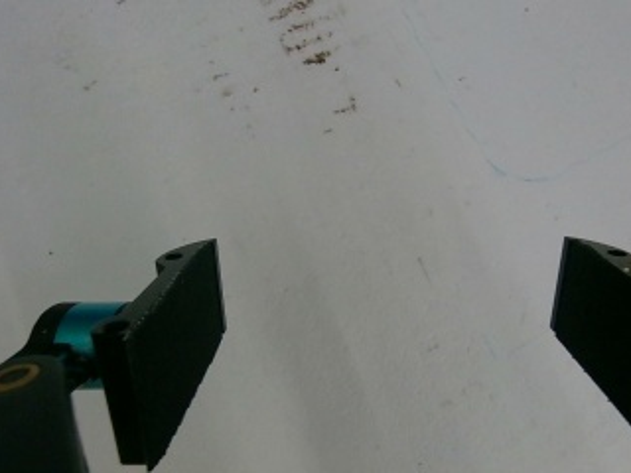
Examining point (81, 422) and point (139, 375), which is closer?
point (139, 375)

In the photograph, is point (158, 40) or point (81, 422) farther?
point (158, 40)

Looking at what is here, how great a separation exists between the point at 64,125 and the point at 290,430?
185 millimetres

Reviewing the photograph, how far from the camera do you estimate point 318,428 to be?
202 mm

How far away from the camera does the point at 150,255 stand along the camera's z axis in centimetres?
21.0

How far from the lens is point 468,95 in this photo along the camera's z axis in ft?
0.80

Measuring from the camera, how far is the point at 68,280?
20.4 centimetres

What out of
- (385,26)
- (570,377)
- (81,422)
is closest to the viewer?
(81,422)

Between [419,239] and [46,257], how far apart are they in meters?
0.18

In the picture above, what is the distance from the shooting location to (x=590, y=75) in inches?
10.11

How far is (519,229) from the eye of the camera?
0.761ft

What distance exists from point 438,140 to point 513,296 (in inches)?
3.74

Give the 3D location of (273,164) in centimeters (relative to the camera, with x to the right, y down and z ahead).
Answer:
(-2.2, -3.7, 22.5)

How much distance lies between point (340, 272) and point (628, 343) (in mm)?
149

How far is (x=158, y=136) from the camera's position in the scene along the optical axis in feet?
0.73

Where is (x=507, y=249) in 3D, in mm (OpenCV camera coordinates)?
(106, 7, 229)

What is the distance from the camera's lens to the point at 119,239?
0.21 m

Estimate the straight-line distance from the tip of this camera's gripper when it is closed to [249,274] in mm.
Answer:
113

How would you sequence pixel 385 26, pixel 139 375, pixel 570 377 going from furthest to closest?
pixel 385 26
pixel 570 377
pixel 139 375

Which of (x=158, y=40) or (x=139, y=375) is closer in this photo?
(x=139, y=375)

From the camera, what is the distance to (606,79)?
10.14 inches

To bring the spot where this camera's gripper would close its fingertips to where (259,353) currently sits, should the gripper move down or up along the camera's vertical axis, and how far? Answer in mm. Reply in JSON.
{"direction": "down", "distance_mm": 49}

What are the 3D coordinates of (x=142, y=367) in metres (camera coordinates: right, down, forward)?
(-0.027, 0.020, 0.068)

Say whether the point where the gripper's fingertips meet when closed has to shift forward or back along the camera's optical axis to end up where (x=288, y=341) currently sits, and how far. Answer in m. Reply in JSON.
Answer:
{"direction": "forward", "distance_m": 0.097}

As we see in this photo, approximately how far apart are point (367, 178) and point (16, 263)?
0.17 metres

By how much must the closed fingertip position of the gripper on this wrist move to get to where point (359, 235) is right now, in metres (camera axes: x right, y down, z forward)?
(0.007, -0.007, 0.111)

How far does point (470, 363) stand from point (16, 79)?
26.9cm
